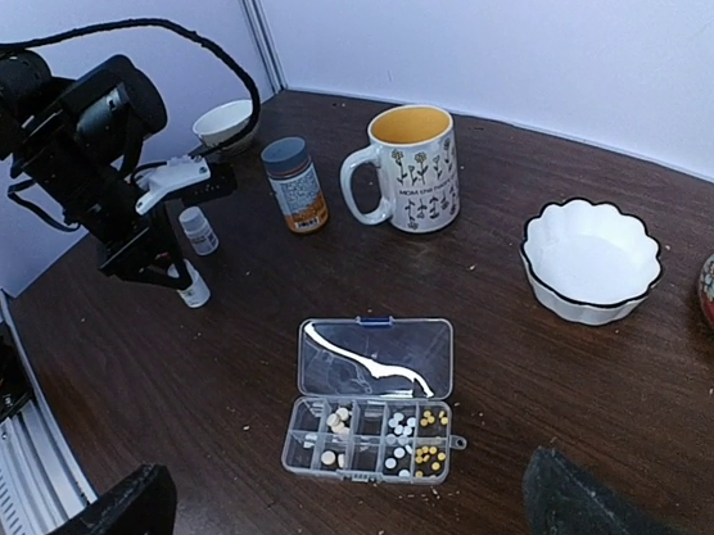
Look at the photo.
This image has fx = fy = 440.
**Question:** What's the fingertip-to-target distance if the target is the pill box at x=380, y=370?
**Answer:** About 26.2cm

**Question:** Quick one: depth of the small white bowl at x=588, y=254?
**Answer:** About 39.1cm

**Question:** Give the lateral move that would center the gripper on the small white bowl at x=588, y=254.
**Answer:** Right 24.4cm

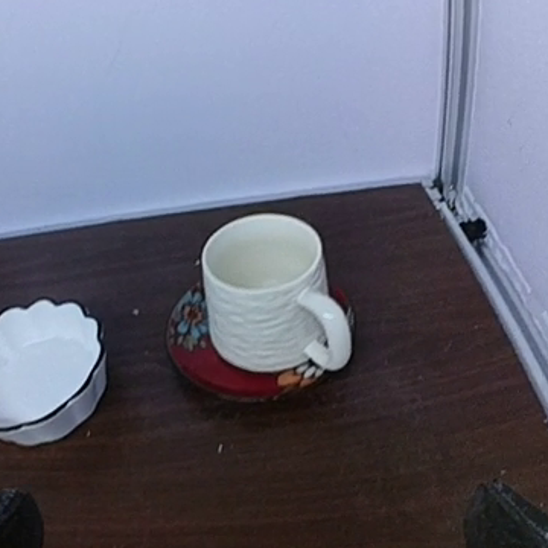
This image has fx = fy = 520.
**Question:** What's the fingertip-to-target distance if the target is the ribbed white mug at x=274, y=320?
**Answer:** About 27.3cm

**Question:** Quick one: depth of the small white bowl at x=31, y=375?
**Answer:** About 41.8cm

**Question:** Give the lateral move that would center the gripper on the small white bowl.
**Answer:** Left 19.2cm

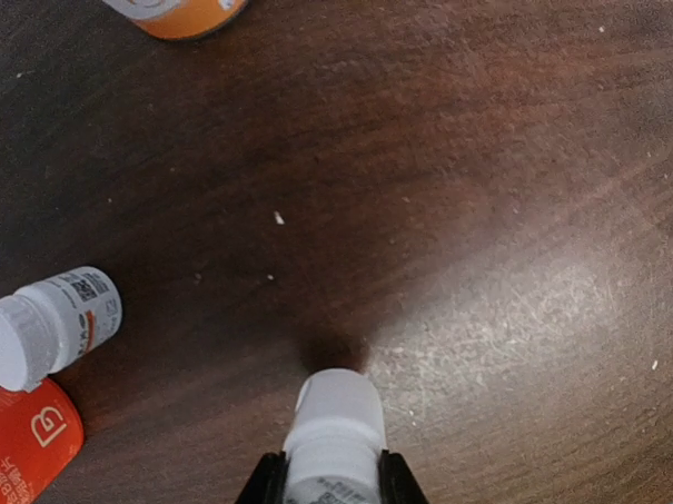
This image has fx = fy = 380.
**Question:** What's the fingertip-to-target distance if the target is the white bottle at x=31, y=333?
**Answer:** About 9.9cm

**Question:** Quick one: depth of the orange bottle at x=21, y=438?
**Answer:** About 11.6cm

**Question:** Give the lateral move that would center the gripper on the orange bottle at x=21, y=438.
**Answer:** Left 13.5cm

